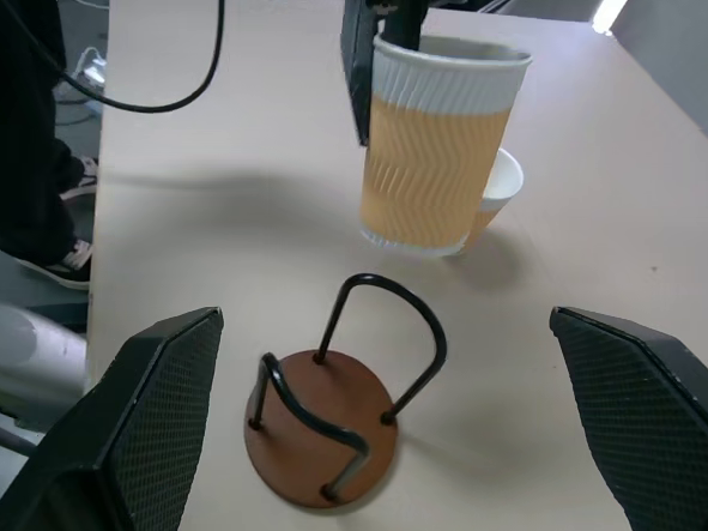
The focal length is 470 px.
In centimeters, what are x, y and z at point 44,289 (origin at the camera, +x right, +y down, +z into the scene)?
(-76.5, 5.9, 113.6)

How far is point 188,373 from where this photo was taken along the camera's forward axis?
82mm

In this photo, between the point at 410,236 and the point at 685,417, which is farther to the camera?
the point at 410,236

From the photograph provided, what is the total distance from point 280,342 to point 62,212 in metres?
0.988

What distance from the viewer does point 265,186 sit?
0.434m

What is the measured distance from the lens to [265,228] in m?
0.408

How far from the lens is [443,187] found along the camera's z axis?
0.682 feet

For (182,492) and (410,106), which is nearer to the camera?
(182,492)

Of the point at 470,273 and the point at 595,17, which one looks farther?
the point at 595,17

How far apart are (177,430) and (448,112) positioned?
6.04 inches

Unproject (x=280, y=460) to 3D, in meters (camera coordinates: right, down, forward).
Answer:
(-0.046, 0.124, 0.297)

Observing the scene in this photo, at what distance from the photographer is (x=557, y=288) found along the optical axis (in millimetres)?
445

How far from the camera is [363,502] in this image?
29.7cm

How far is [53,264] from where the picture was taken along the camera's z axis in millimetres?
1115

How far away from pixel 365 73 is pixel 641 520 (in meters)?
0.181

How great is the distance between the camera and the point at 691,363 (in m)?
0.074

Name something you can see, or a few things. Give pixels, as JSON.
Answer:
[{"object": "holder", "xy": [322, 438]}]

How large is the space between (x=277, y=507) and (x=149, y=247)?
0.716ft
